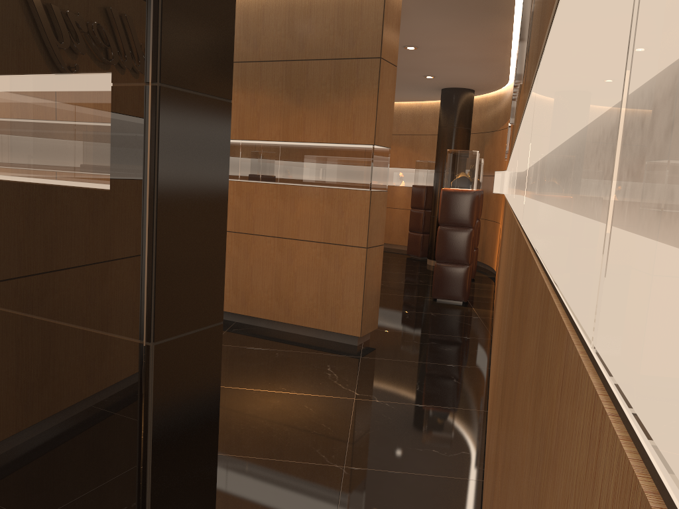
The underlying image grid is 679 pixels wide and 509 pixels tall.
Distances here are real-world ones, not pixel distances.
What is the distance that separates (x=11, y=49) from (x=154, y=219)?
0.72 meters

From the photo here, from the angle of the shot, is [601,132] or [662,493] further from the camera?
[601,132]

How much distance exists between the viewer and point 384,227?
18.4 feet

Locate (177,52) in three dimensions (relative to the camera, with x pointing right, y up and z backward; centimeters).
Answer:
(-55, 68, -198)

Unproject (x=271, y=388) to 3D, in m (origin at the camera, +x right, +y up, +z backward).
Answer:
(-0.49, -0.97, -4.27)

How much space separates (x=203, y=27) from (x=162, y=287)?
93 cm

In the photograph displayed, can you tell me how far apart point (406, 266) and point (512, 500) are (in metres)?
10.1

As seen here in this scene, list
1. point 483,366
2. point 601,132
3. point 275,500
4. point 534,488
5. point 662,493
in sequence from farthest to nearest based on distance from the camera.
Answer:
point 483,366 → point 275,500 → point 534,488 → point 601,132 → point 662,493

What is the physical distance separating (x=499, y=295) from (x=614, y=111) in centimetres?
353

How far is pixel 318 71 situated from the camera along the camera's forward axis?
536cm

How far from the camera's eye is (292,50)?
17.9 ft

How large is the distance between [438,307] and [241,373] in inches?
139

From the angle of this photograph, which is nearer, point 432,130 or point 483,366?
point 483,366

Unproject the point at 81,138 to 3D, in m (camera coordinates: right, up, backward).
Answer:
(-0.72, 0.32, -1.64)

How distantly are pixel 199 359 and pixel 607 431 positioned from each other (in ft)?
7.03

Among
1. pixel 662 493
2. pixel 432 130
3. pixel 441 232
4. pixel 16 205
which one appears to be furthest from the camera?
pixel 432 130

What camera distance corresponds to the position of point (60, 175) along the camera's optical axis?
5.15 ft

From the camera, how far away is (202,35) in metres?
2.08

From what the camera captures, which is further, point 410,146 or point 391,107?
point 410,146

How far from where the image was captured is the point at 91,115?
1.66 m

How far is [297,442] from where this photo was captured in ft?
11.3

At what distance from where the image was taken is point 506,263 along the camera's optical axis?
8.98 feet

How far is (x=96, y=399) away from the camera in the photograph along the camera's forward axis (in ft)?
5.94
